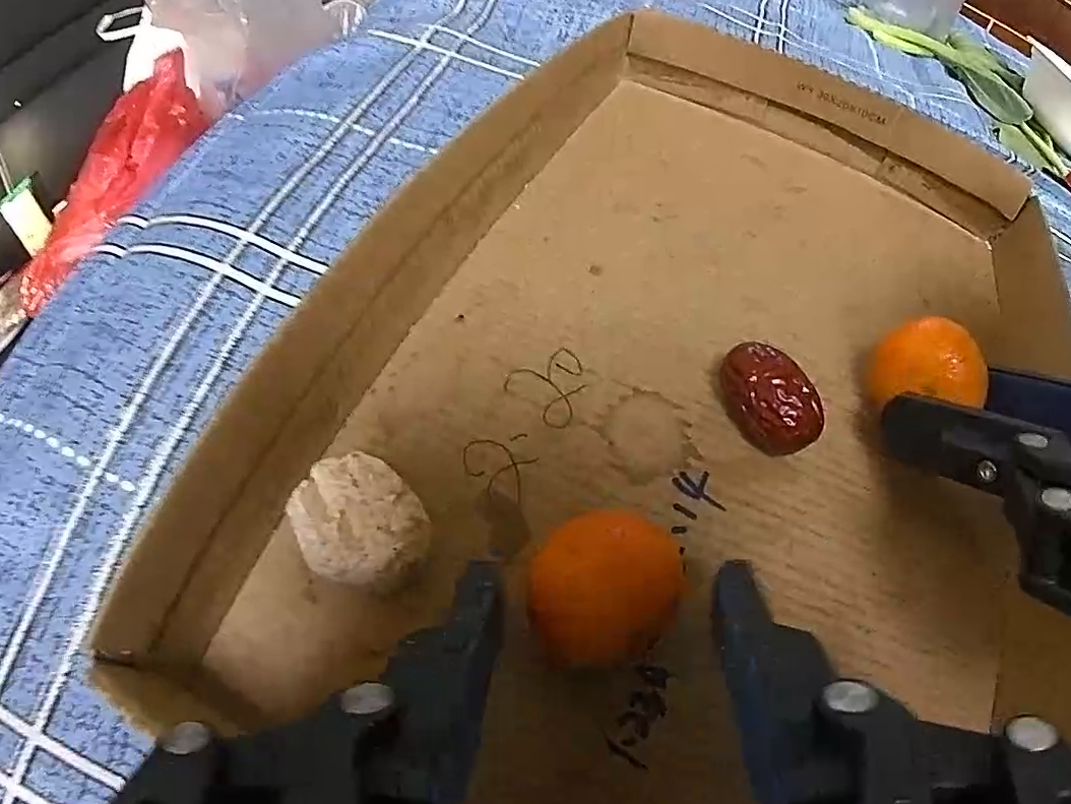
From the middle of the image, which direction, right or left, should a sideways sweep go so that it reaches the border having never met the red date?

left

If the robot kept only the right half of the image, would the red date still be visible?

yes

